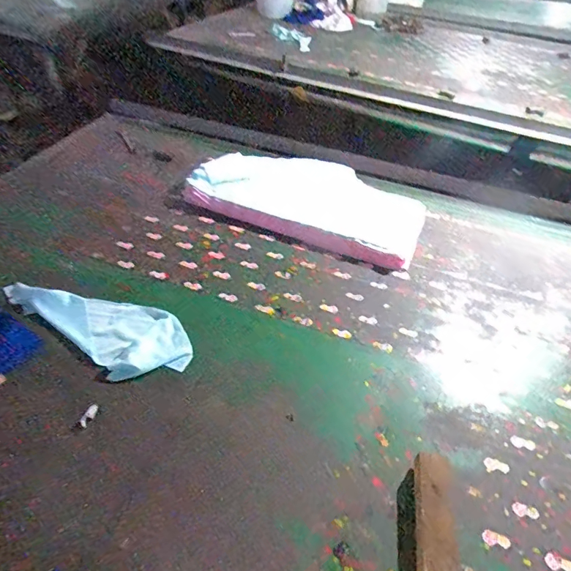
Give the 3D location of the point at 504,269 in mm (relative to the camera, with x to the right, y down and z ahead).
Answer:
(477, -34, 923)

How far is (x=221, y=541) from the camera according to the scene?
0.544 m

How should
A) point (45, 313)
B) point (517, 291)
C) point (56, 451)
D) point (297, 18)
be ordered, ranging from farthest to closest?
point (297, 18)
point (517, 291)
point (45, 313)
point (56, 451)

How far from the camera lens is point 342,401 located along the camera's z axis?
683mm

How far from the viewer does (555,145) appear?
1396mm

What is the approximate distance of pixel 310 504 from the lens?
0.573m

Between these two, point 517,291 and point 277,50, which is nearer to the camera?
point 517,291

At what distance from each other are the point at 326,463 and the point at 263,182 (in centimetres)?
69.2

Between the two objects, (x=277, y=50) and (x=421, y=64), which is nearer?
(x=277, y=50)

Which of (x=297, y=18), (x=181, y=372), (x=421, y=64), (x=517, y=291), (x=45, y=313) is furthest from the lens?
(x=297, y=18)

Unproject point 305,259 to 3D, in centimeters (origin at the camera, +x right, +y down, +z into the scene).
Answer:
(4.3, -5.5, 90.8)

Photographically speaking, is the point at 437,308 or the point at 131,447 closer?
the point at 131,447

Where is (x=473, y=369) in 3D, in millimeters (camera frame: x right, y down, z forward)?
(321, 143, 726)

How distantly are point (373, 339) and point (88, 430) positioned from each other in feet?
1.579

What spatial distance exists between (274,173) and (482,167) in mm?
651

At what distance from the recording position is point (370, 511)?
0.566 metres

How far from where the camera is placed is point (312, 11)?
190.9cm

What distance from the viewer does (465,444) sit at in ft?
2.084

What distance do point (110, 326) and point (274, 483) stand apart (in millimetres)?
382

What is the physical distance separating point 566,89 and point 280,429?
1779 mm

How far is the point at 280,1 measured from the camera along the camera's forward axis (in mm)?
1950

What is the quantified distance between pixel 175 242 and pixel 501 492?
2.446 ft

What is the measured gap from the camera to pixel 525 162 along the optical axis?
1319 mm
